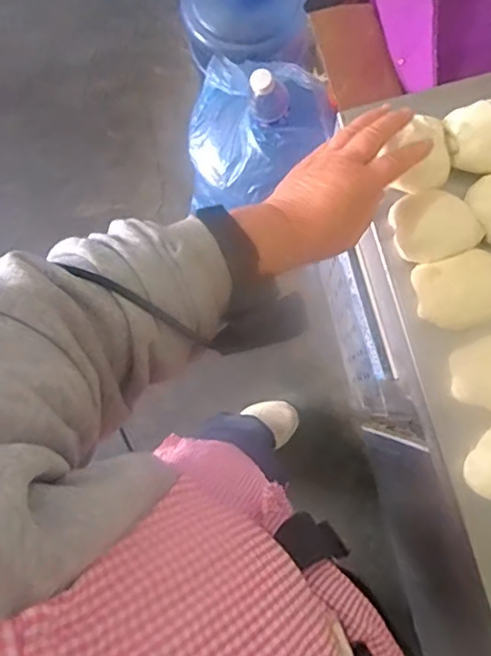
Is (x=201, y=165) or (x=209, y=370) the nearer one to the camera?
(x=201, y=165)

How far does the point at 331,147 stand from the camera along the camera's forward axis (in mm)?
467

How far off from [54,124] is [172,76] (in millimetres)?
311

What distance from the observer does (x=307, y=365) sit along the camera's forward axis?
1.355m

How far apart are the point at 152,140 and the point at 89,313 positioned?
3.821ft

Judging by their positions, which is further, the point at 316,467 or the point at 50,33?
the point at 50,33

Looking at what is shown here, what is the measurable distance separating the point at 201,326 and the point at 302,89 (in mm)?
622

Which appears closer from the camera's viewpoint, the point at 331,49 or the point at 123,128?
the point at 331,49

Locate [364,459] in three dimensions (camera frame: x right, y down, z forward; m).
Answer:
(0.246, 0.269, 1.248)

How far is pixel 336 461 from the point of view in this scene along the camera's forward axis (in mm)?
1266

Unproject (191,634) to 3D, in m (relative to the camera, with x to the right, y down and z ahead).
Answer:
(-0.017, 0.099, 0.202)

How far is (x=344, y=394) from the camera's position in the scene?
4.136 ft

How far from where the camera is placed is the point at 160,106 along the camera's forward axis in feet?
4.722

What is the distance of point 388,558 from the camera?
1171mm

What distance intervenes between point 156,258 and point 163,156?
1.097m

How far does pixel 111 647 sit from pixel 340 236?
13.59 inches

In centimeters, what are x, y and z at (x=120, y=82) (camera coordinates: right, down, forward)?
(-30.9, -60.5, 146.6)

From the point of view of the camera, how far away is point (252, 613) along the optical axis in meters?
0.223

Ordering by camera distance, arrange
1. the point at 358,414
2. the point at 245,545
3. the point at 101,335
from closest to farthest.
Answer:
the point at 245,545, the point at 101,335, the point at 358,414

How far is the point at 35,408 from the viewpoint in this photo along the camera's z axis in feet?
0.808

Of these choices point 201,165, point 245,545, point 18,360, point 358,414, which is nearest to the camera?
point 245,545

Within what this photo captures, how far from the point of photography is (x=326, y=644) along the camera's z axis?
246 millimetres

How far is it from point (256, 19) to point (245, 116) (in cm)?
25.3
